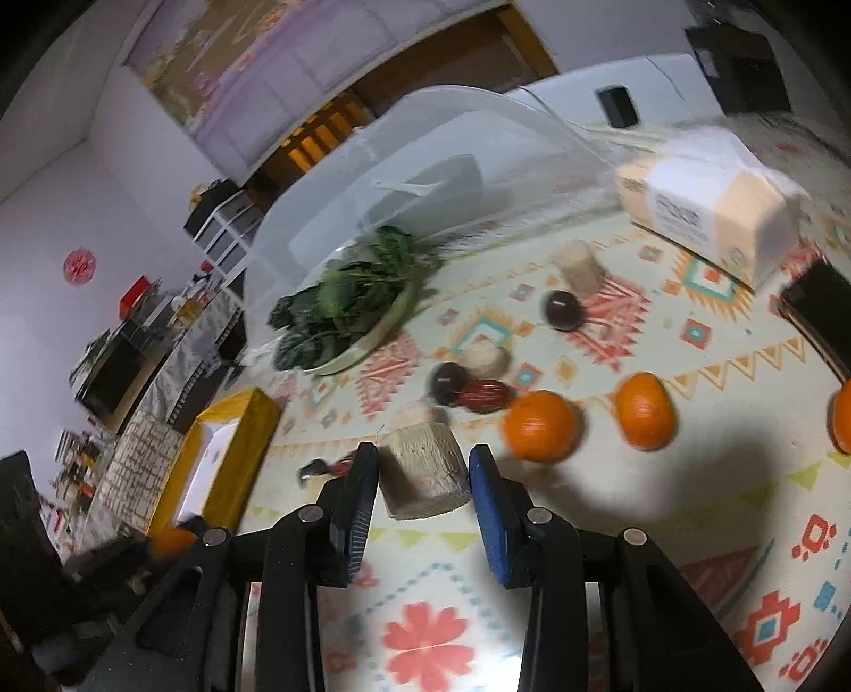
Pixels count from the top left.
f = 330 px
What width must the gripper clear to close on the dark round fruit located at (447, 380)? Looks like 2.2 cm.
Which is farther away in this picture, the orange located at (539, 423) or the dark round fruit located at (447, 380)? The dark round fruit, it's more distant.
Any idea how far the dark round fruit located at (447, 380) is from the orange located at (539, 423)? I'd say 7.6 cm.
